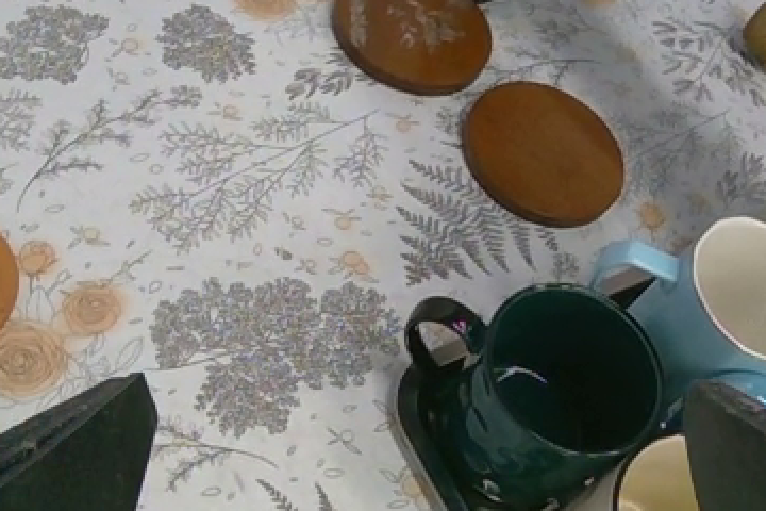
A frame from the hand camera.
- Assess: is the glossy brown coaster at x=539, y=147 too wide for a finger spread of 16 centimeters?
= no
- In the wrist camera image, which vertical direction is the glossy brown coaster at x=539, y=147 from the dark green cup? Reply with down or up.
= up
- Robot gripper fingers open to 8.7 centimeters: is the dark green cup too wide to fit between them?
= yes
